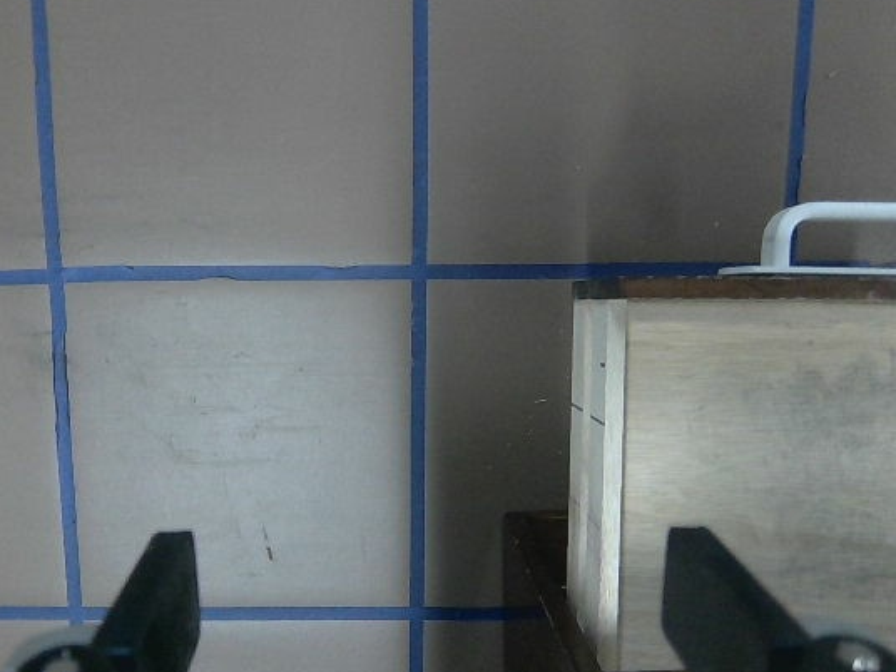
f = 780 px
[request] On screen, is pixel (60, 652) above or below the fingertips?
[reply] Pixel (60, 652) appears below the fingertips in the camera image.
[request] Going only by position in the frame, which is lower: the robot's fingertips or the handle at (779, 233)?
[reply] The robot's fingertips are lower in the frame.
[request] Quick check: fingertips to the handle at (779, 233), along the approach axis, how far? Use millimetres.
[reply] Along the gripper's pointing direction, the handle at (779, 233) lies ahead of the fingertips by 214 mm.
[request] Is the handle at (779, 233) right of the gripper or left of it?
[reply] In this image, the handle at (779, 233) sits on the gripper's right.
